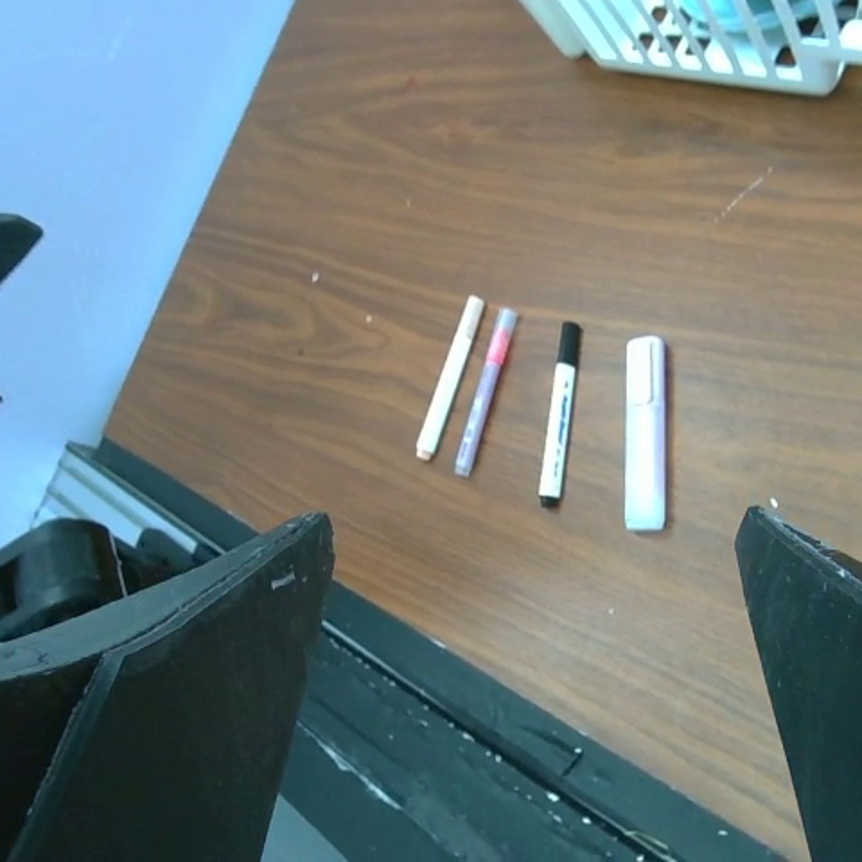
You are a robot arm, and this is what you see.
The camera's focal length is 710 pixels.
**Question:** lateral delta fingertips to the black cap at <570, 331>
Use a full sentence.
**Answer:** The left-right offset of the black cap at <570, 331> with respect to the end effector is 2.2 cm to the right.

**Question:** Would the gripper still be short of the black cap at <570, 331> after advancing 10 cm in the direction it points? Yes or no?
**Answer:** yes

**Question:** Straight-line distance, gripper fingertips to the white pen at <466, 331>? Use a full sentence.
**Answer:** Measured at the fingertips, my distance to the white pen at <466, 331> is 37.6 cm.

